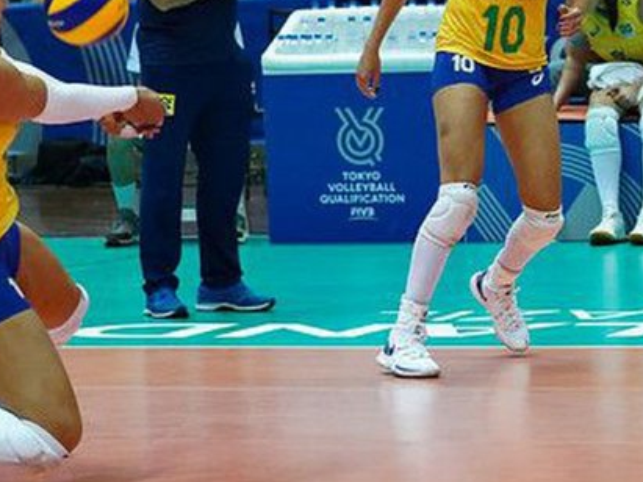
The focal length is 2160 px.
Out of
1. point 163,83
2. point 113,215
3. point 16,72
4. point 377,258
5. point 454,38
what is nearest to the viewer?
point 16,72

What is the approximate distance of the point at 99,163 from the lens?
50.4 feet

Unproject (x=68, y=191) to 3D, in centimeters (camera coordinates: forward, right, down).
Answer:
(1496, -176, -34)

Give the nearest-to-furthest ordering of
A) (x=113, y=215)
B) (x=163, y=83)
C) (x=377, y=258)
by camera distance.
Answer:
(x=163, y=83) → (x=377, y=258) → (x=113, y=215)

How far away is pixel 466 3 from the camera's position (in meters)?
7.41

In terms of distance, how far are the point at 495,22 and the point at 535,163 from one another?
0.50 m

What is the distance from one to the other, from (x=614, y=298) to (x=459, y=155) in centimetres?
215

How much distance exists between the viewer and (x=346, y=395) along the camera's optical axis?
6964mm

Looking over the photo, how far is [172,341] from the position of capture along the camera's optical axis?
8380 millimetres

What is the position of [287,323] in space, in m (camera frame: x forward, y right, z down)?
(8.83, -0.14, 0.34)

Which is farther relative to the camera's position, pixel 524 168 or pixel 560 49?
pixel 560 49

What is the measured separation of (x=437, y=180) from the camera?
11.5 m

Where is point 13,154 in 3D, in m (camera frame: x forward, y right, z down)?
(15.38, -2.20, -0.62)

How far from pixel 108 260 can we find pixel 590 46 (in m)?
2.84

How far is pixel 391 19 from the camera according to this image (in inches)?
296

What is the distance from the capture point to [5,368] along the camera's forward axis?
5.56m

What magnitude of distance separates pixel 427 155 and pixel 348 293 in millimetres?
2043

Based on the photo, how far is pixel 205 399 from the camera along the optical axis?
6939mm

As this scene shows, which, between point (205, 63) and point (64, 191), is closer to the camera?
point (205, 63)

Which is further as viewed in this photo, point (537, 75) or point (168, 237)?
point (168, 237)

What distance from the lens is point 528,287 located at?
9666 mm

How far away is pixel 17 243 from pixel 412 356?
179cm

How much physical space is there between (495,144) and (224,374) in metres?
4.40
